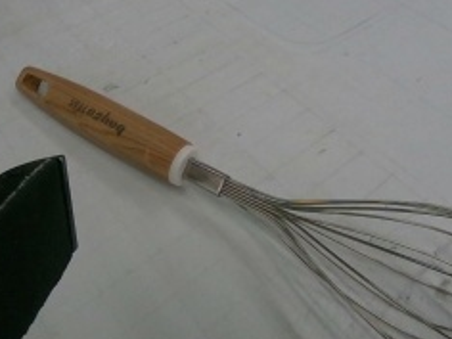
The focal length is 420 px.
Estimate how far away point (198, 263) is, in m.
0.180
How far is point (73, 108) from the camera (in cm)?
21.2
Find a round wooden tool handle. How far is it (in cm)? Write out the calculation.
Pixel: (138, 140)
Edge pixels: (93, 141), (114, 102)
Size in the image = sqrt((114 - 93)^2 + (141 - 102)^2) = 44 px
Real size ≈ 2.2 cm
Depth = focal length * real size / size in the image = 420 * 2.2 / 44 = 21.0 cm
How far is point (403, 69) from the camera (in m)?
0.258
